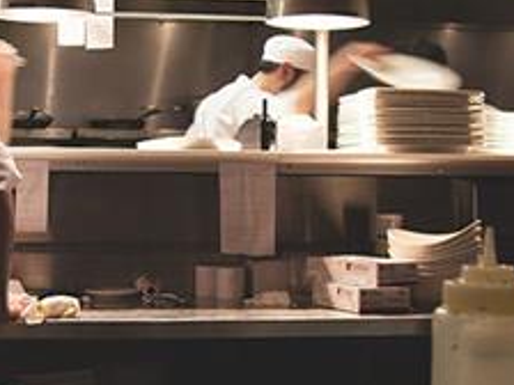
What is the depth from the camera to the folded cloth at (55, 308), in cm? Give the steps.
Opposite edges: (22, 313), (81, 304)
Real size across the line of sight ≈ 17.1 cm
Apparent size = sqrt((81 - 22)^2 + (313 - 304)^2) = 60 px
Focal length ≈ 1220 px
Depth = focal length * real size / apparent size = 1220 * 17.1 / 60 = 347.7 cm
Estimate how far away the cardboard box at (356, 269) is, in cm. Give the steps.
Opposite edges: (308, 264), (418, 275)
Real size across the line of sight ≈ 34.2 cm
Apparent size = sqrt((418 - 308)^2 + (275 - 264)^2) = 111 px
Depth = focal length * real size / apparent size = 1220 * 34.2 / 111 = 375.9 cm
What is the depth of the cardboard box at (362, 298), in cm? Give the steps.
Opposite edges: (313, 296), (411, 301)
Real size across the line of sight ≈ 30.1 cm
Apparent size = sqrt((411 - 313)^2 + (301 - 296)^2) = 98 px
Depth = focal length * real size / apparent size = 1220 * 30.1 / 98 = 374.7 cm
